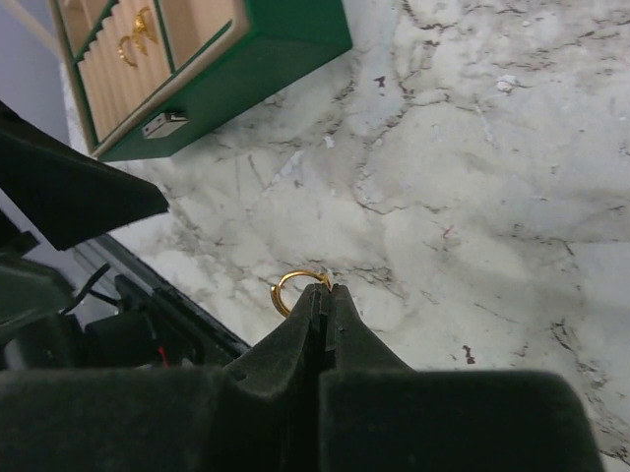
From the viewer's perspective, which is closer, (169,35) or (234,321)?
(169,35)

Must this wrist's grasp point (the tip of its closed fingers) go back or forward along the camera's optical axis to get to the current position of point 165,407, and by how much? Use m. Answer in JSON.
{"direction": "back", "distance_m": 0.117}

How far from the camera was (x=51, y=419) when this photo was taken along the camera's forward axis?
0.107 ft

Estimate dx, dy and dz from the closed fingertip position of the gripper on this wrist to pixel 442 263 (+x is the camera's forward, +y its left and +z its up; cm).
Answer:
(4.9, -5.5, 0.7)

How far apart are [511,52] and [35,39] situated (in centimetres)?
62.7

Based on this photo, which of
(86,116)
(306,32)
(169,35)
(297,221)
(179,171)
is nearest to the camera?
(306,32)

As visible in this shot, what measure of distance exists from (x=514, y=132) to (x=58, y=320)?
16.73 inches

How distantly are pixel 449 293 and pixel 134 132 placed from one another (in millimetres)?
221

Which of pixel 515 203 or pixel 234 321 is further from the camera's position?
pixel 234 321

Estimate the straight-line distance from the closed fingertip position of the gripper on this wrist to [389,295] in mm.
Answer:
87

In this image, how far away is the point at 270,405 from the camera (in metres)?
0.04

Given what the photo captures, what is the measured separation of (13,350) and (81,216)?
0.851 ft

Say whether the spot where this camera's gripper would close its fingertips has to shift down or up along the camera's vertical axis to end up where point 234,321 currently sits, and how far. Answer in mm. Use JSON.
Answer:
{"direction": "down", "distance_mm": 51}

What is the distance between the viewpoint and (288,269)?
289 mm

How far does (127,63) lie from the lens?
0.892 feet

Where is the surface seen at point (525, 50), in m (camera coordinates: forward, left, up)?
(0.152, -0.078, 0.069)

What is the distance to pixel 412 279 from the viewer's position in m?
0.21

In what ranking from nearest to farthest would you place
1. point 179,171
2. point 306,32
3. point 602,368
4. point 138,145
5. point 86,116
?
point 602,368 < point 306,32 < point 138,145 < point 86,116 < point 179,171

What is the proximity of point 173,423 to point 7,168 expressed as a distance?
213mm

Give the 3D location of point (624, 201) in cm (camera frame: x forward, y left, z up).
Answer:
(13.8, -10.6, 1.2)

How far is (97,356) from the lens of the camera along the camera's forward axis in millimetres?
429

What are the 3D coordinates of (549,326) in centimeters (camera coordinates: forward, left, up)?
(16.6, -9.6, -3.7)

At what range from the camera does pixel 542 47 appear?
0.483 feet

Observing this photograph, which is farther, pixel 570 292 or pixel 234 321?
pixel 234 321

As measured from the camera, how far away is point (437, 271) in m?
0.20

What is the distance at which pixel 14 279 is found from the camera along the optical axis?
143mm

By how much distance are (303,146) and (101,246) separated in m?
0.42
